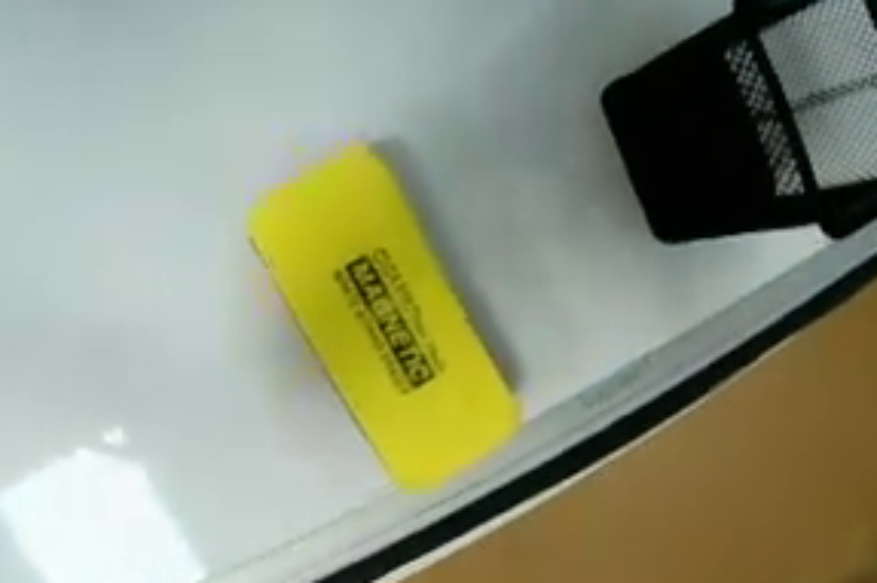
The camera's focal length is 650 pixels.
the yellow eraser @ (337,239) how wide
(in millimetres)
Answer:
48 millimetres
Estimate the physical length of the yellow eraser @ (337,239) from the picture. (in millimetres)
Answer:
109 millimetres
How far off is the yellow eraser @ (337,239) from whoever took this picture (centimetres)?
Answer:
19.9 centimetres
